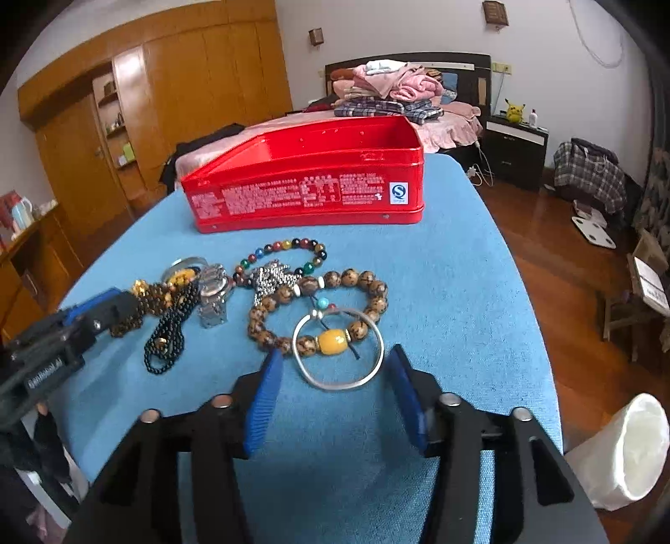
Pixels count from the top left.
Input: dist the spot at pixel (214, 208) to the spot at pixel (553, 292)? Answer in centimeters. Just the number.
Output: 109.0
Input: More than 30 cm between the camera and the spot at pixel (364, 158)?
Output: no
Input: Report the depth value at the spot at pixel (295, 144). Answer in centimeters. Just the number.
Output: 38.1
Input: Distance from camera to the spot at pixel (553, 292): does it exceed 200 cm?
Output: no
Input: Which of the spot at pixel (214, 208) and the spot at pixel (297, 65) is at the greater distance from the camera?
Output: spot at pixel (297, 65)
Input: From where this photo was taken, how far away is the spot at pixel (148, 454)? Answer in centimeters. Just the number.
Output: 4.3
Input: How far is the spot at pixel (256, 416) from me, looking through this camera? Answer in centimeters. Just the number.
Output: 7.0
Input: I'm wondering how far the spot at pixel (256, 416) is from the spot at pixel (148, 454). Answer in centimeters. Just the number.
Output: 3.7
